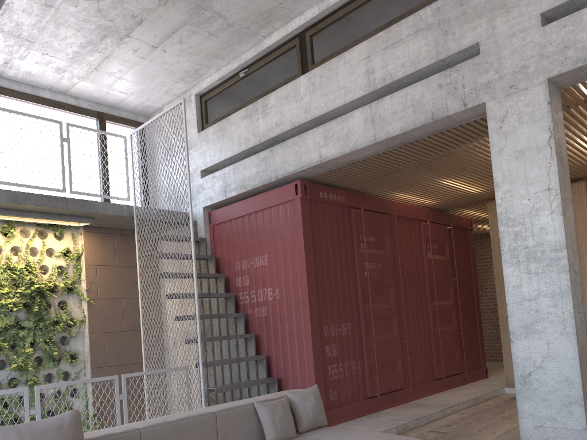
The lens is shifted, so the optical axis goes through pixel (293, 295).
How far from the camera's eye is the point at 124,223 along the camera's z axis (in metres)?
7.45

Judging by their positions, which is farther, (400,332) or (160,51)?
(400,332)

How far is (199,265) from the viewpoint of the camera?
24.8 feet

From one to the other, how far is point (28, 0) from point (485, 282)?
35.5 feet

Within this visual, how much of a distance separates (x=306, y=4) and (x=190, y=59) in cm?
186

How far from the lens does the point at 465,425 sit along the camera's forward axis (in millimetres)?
6147

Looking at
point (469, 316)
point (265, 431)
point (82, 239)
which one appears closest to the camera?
point (265, 431)

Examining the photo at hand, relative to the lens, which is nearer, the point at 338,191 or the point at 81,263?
the point at 338,191

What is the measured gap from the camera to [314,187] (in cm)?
648

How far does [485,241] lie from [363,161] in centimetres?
770

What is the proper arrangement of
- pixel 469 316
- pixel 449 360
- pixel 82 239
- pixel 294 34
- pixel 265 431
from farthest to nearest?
1. pixel 469 316
2. pixel 449 360
3. pixel 82 239
4. pixel 294 34
5. pixel 265 431

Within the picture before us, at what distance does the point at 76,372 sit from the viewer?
287 inches

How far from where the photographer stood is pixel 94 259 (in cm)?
745

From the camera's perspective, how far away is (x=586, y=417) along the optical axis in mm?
3995

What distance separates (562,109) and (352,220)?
10.2 feet

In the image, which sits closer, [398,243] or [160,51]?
[160,51]

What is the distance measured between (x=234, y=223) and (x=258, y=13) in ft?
8.73

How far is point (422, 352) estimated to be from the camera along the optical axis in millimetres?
8048

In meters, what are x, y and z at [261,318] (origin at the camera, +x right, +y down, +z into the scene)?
(-0.43, 0.31, 6.81)

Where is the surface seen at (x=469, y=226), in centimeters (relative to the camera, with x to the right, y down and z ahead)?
(338, -133, 965)

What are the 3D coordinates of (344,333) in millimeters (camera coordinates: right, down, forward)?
(680, 504, 6661)

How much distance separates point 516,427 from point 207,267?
462 centimetres

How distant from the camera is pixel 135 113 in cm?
839
